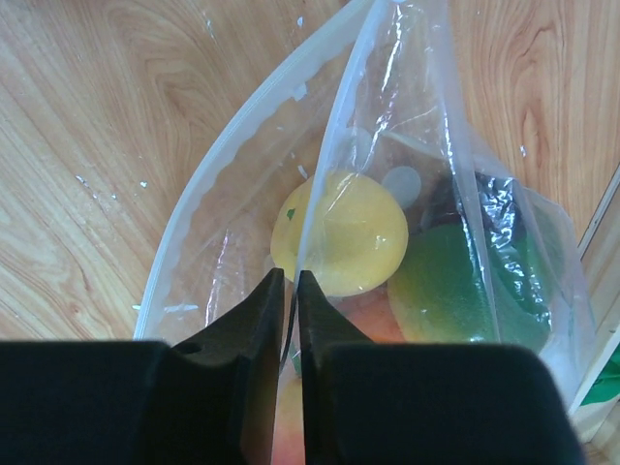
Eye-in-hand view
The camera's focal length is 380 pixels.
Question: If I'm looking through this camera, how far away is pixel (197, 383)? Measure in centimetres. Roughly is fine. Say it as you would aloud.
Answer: four centimetres

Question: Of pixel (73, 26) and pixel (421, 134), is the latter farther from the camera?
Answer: yep

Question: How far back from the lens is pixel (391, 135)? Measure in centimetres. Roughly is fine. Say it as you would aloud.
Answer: twenty-one centimetres

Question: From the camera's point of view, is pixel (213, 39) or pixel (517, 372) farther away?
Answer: pixel (213, 39)

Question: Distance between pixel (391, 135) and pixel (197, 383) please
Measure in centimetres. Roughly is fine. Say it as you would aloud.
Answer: twenty centimetres

